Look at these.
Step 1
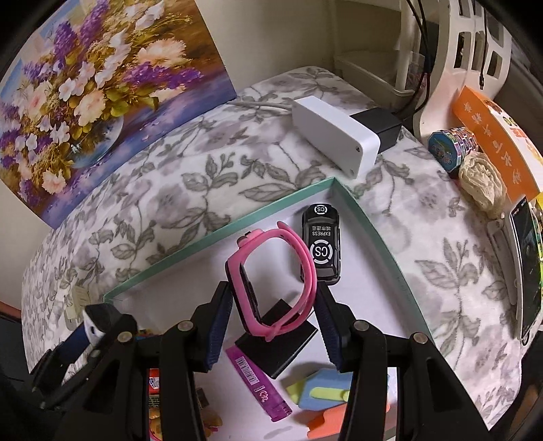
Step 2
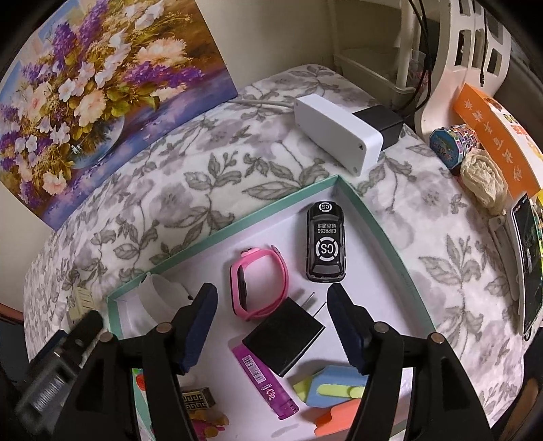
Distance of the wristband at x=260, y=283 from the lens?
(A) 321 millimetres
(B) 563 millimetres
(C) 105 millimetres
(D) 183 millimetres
D
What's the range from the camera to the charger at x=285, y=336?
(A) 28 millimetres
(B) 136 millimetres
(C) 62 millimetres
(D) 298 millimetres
B
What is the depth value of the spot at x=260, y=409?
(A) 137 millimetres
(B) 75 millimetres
A
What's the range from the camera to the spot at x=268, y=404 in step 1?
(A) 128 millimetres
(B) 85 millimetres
A
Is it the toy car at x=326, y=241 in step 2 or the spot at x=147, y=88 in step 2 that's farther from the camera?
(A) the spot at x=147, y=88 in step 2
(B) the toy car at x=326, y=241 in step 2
A
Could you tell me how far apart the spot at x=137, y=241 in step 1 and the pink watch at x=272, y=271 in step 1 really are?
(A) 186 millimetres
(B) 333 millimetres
A
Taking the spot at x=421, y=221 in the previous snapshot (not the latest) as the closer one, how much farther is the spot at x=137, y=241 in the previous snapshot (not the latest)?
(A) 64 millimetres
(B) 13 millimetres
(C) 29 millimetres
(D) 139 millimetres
A
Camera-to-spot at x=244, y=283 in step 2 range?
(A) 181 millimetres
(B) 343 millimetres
A
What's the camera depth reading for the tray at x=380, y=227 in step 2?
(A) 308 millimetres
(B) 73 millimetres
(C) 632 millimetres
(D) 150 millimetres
D
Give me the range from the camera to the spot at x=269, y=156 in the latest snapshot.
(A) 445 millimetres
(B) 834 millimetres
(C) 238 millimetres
C
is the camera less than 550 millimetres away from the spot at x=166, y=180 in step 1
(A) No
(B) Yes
B
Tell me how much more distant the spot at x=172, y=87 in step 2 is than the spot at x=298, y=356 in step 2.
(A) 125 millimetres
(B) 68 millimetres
A
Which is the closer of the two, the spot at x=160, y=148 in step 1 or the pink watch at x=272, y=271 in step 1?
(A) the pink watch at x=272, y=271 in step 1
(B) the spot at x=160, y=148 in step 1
A
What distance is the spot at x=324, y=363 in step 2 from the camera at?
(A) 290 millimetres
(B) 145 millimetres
B
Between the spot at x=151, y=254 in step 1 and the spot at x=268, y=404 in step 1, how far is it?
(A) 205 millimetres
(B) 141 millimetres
A
